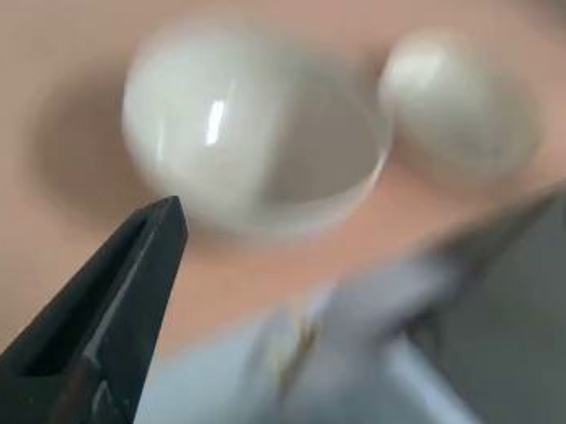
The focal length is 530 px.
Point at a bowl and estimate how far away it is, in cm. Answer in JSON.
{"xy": [260, 131], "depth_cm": 33.5}
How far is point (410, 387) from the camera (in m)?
1.135
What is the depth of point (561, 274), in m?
0.710
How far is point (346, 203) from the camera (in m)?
0.266
